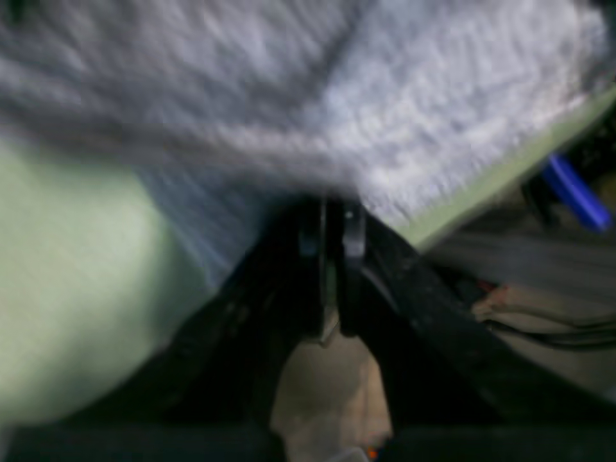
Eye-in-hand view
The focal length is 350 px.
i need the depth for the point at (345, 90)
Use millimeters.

99

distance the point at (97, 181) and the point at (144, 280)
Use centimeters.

2.8

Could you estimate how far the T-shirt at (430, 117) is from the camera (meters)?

0.112

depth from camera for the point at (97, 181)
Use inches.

3.7

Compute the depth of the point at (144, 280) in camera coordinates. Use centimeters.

9.9

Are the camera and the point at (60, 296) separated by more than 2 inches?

Yes.

